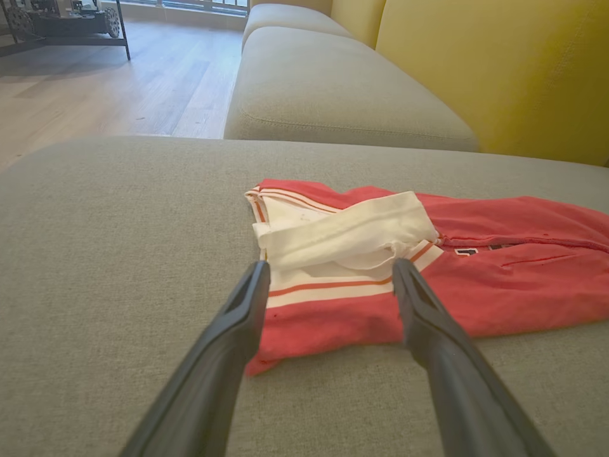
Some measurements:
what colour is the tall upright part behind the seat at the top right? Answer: mustard yellow
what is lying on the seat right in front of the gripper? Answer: a folded piece of clothing
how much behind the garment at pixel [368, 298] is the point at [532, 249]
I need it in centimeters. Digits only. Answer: 6.1
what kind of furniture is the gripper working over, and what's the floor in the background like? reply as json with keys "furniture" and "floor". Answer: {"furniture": "upholstered sofa or bench", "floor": "light wood-look planks"}
